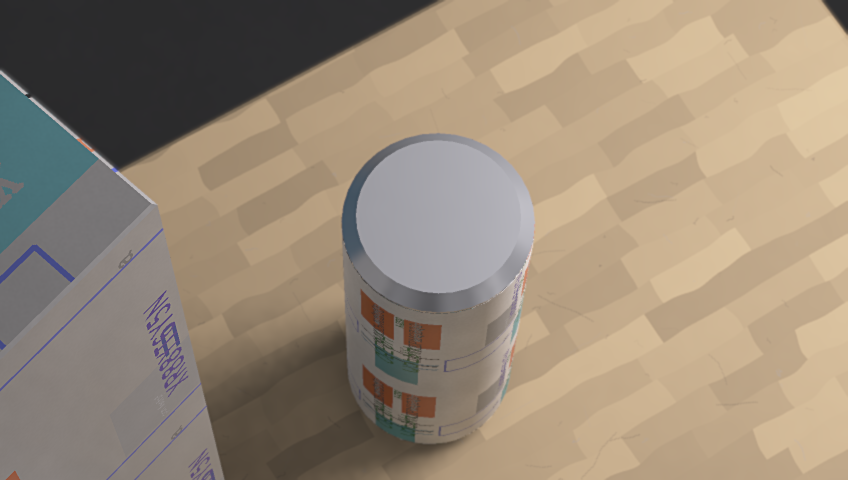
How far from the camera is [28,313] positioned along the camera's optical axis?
1.391ft

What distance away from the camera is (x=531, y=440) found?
2.373 feet

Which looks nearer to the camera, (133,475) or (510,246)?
(133,475)

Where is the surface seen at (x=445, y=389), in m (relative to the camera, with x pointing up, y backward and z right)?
(-0.045, -0.665, 0.006)

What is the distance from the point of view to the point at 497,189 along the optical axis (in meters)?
0.610

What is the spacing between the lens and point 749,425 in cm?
72.6

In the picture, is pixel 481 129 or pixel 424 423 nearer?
pixel 424 423

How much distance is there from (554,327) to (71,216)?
32.8 cm

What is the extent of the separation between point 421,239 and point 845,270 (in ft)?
0.662

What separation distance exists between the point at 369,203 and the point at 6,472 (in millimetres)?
169

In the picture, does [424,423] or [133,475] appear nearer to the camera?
[133,475]

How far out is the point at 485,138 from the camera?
76.2 centimetres

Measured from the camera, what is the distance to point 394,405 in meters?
0.687

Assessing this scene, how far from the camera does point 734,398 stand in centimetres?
73.0

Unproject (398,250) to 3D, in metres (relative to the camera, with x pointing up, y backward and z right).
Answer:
(-0.003, -0.603, -0.007)

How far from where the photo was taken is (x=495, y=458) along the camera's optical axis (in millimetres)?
721

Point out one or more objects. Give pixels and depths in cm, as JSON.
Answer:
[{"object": "can", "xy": [434, 284], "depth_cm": 59.9}]

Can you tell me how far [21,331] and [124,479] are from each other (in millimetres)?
125
